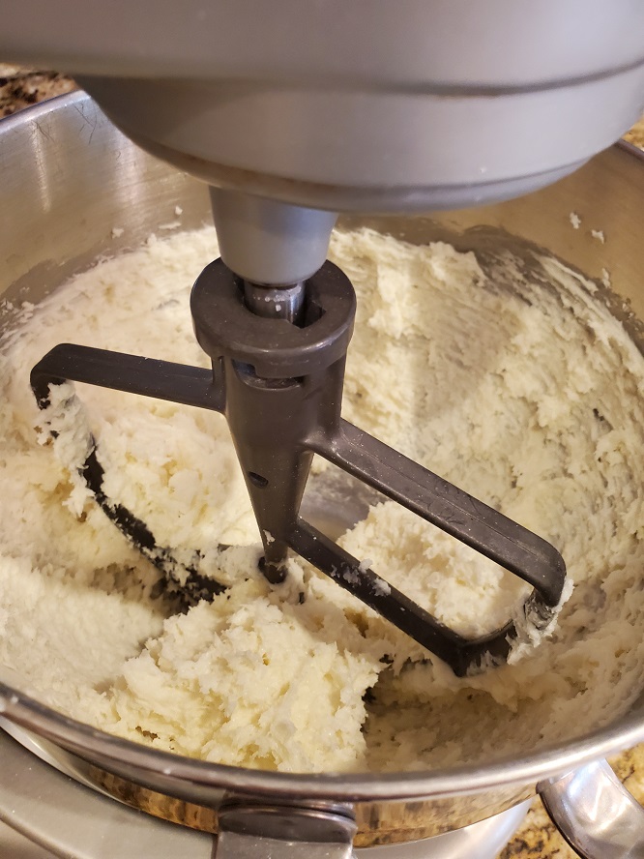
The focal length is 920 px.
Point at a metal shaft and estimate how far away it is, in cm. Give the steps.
Location: (277, 300)
Endpoints: (244, 295), (304, 305)
Size in pixels = √((304 - 244)² + (305 - 295)²) = 61 px
Actual size ≈ 1.3 cm
Depth = focal length · actual size / size in pixels = 920 · 1.3 / 61 = 19.6 cm
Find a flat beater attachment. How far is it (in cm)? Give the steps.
Location: (286, 438)
Endpoints: (62, 345), (545, 624)
Size in pixels = √((545 - 62)² + (624 - 345)²) = 558 px
Actual size ≈ 13.7 cm
Depth = focal length · actual size / size in pixels = 920 · 13.7 / 558 = 22.6 cm
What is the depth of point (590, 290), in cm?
28.5
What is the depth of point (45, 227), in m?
0.280
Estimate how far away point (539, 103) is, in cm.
13.5
